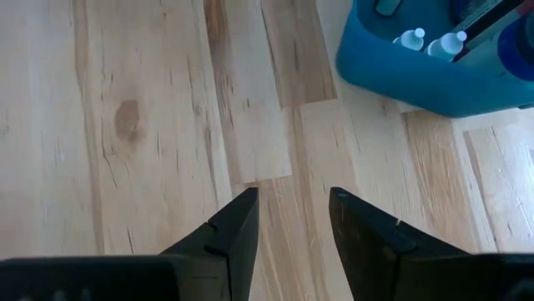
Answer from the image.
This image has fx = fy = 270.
Which direction, up or down in its own view, must the hand go to point right at the teal box located at (435, 84)?
Answer: Up
How far do the fingertips need to slide left or right to match up with the teal box located at (435, 84)?
Answer: 8.8 cm right
How far back from the lens is the teal box located at (435, 84)?
Answer: 16.4 cm
